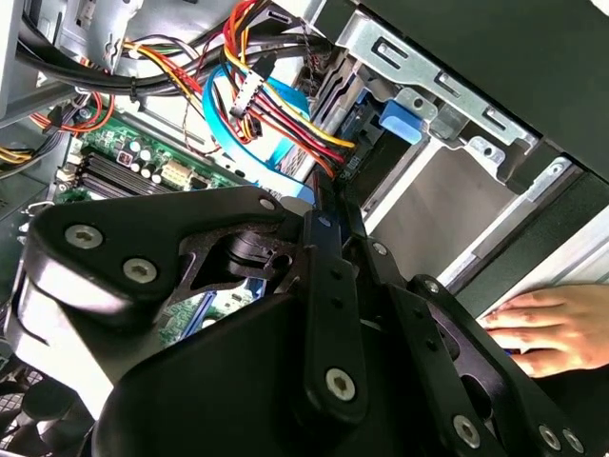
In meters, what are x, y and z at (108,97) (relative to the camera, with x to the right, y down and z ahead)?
(-0.147, -0.097, 0.280)

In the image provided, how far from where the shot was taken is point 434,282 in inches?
4.93

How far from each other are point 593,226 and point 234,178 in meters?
0.333

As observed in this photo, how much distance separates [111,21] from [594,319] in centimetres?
46.8

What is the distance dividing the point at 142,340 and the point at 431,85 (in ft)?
0.380

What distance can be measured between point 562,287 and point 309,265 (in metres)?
0.390

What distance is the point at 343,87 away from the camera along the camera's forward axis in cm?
18.5

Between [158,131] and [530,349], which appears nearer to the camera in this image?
[158,131]

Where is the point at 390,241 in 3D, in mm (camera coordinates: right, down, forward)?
(65, 11, 279)

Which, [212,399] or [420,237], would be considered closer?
[212,399]

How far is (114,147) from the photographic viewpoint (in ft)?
0.977

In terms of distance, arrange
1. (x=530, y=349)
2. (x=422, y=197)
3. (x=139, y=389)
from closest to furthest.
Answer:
(x=139, y=389) → (x=422, y=197) → (x=530, y=349)

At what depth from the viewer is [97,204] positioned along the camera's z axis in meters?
0.079

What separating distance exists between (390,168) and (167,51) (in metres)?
0.192

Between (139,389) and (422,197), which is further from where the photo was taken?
(422,197)

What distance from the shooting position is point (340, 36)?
0.394 feet

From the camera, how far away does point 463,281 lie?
16.6 centimetres

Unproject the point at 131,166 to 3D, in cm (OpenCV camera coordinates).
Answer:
(-13.5, -4.8, 29.6)

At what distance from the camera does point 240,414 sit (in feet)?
0.198

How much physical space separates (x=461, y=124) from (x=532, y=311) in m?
0.303

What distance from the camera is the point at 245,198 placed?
0.110 metres

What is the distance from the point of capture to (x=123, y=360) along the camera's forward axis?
66 mm

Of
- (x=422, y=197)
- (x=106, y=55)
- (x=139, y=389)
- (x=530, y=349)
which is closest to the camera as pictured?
(x=139, y=389)
